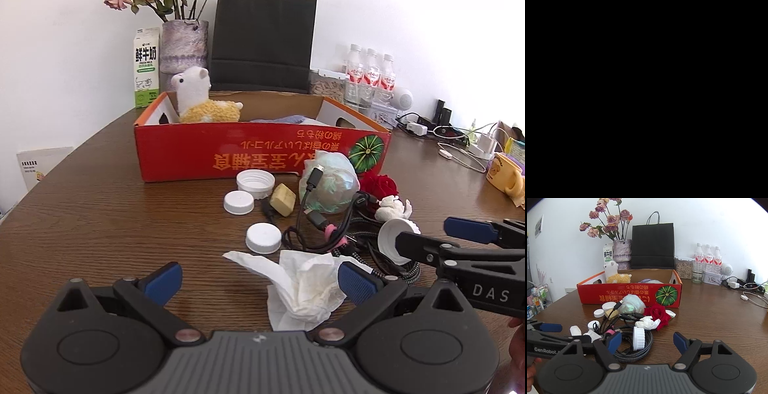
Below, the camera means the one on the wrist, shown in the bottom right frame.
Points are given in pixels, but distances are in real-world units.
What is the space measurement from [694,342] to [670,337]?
4.96 inches

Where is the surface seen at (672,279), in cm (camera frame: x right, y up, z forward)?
(10.0, 11.3, 44.5)

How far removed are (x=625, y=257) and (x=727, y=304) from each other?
606mm

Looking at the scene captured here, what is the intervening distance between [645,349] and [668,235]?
581mm

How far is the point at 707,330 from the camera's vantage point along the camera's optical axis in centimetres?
22.2

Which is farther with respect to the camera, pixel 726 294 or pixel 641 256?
pixel 641 256

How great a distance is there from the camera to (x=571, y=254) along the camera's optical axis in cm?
85.3

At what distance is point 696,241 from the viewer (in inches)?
22.39

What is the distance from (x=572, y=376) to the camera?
39 millimetres

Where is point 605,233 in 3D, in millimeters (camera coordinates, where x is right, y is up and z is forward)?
(-270, 470, 564)

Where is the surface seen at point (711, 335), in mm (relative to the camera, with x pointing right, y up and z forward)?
(136, -60, 205)

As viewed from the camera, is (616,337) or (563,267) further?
(563,267)

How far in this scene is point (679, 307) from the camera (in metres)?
0.315

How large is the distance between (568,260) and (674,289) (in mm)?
1185

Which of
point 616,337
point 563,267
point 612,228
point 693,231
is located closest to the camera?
point 616,337

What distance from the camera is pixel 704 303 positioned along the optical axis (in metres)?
0.338

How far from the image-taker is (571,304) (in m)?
0.350

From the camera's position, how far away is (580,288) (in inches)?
12.22

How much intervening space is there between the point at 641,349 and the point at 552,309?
394 millimetres

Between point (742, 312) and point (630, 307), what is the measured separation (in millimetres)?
357

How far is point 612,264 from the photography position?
419mm

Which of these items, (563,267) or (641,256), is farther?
(563,267)

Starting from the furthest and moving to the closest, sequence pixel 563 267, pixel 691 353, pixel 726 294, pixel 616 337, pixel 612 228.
pixel 563 267
pixel 612 228
pixel 726 294
pixel 616 337
pixel 691 353
